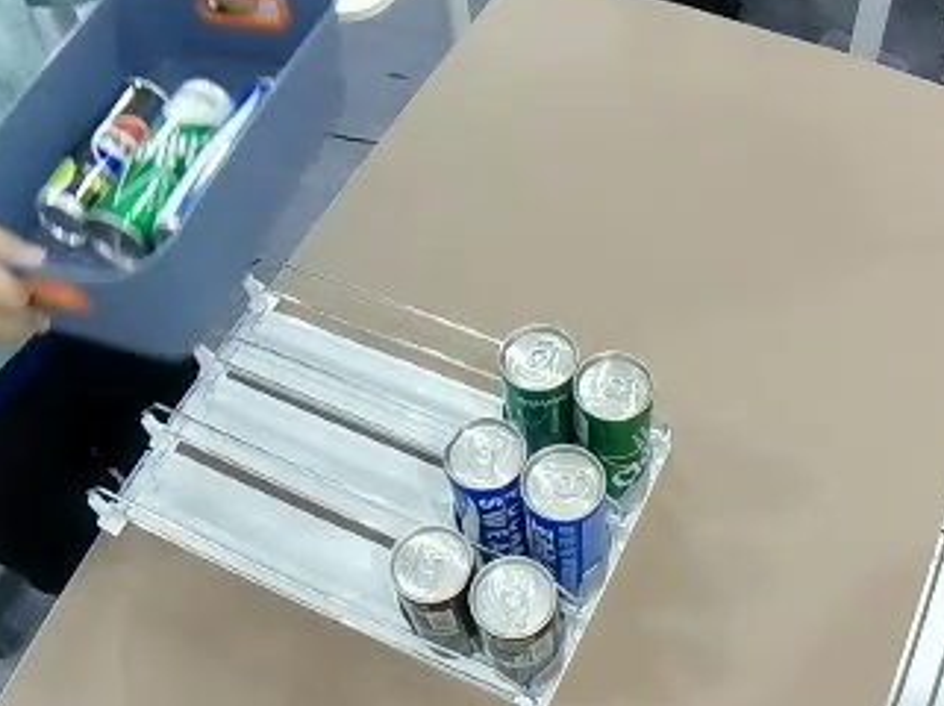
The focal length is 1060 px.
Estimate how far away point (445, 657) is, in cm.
71.6
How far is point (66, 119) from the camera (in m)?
0.700
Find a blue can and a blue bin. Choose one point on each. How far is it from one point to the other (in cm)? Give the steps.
Blue can: at (569, 513), depth ~ 62.5 cm
Blue bin: at (157, 33), depth ~ 74.1 cm
Gap in the image plane ~ 48.5 cm
Depth gap = 74.1 - 62.5 = 11.6 cm
Straight-line distance = sqrt(gap in the image plane**2 + depth gap**2) = sqrt(48.5**2 + 11.6**2) = 49.9 cm
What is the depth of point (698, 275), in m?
0.885
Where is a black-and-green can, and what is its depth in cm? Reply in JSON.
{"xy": [613, 389], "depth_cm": 66.6}
